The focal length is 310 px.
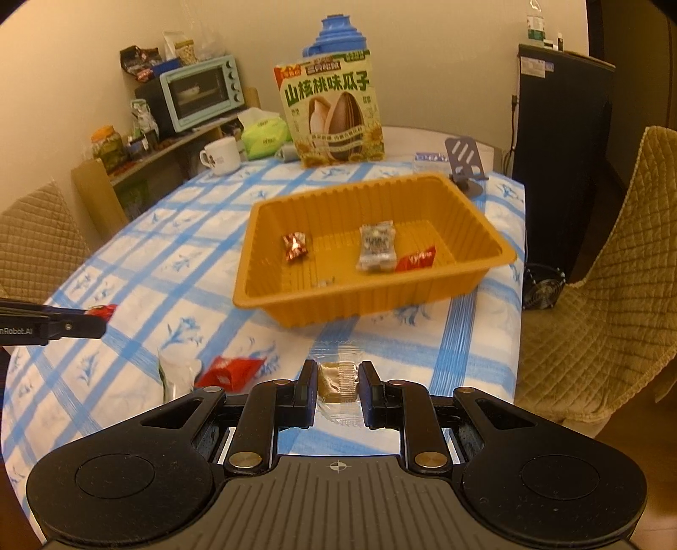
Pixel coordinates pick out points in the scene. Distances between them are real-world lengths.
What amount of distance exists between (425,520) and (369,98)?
2.221ft

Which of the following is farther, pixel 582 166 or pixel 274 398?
pixel 582 166

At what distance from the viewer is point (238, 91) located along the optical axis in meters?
1.33

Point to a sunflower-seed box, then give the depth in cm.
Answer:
(332, 114), 58.6 cm

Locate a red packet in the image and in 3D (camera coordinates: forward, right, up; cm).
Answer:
(417,259), at (33.8, 8.6, 3.7)

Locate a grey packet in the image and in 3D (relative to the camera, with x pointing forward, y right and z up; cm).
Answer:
[377,248], at (37.9, 4.6, 5.4)

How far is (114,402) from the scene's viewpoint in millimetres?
282

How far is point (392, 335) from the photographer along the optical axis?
310 mm

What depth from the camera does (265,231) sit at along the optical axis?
1.323 feet

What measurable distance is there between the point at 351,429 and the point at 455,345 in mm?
128

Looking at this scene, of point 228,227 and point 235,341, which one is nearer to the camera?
point 235,341

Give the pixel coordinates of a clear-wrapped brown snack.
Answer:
[337,381]

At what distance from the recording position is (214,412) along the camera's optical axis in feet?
0.26

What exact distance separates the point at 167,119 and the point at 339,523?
1537 millimetres

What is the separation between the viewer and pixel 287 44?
1122mm

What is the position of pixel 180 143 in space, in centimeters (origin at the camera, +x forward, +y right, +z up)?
(109.7, -66.2, 62.4)

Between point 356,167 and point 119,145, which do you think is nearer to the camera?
point 356,167

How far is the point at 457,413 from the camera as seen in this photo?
82 mm

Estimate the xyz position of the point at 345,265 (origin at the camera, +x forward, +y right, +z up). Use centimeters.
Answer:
(40.1, 0.9, 3.4)

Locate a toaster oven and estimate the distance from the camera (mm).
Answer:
[203,91], 1199 mm

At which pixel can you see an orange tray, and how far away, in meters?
[487,229], 0.314 meters

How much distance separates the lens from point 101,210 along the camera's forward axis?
1.01m

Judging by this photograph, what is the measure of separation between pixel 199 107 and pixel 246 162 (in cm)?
76.4
